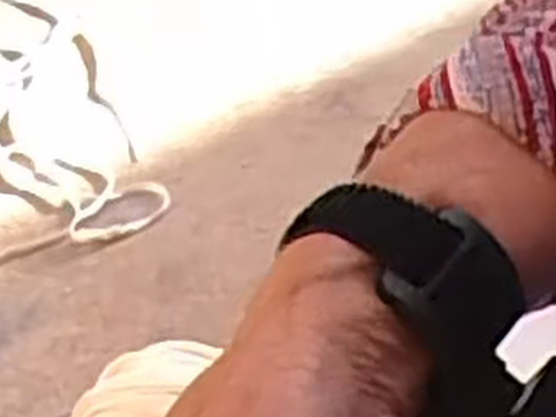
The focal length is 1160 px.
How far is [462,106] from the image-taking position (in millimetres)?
305

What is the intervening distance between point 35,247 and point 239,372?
2.775 ft

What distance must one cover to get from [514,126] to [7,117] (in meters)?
0.96

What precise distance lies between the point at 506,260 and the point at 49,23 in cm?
113.6

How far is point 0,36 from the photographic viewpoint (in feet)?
4.29

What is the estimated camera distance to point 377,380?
0.825 ft

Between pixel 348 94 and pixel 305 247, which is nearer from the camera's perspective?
pixel 305 247

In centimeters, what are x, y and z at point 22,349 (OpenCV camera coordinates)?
(-21.6, 11.9, 95.7)

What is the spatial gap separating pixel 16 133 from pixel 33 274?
21.5 centimetres

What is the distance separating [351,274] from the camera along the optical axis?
25.8 centimetres

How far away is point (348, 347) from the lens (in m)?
0.25

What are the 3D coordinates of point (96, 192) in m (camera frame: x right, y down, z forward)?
(-0.175, -0.015, 1.103)

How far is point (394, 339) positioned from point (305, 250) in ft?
0.09

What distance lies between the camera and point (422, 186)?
0.925ft

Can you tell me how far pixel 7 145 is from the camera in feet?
3.81

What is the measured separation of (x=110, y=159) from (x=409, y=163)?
0.89 meters

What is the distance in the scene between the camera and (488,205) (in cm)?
28.5

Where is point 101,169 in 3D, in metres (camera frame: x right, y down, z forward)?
(-0.176, -0.039, 1.144)

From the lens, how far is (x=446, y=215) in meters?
0.28
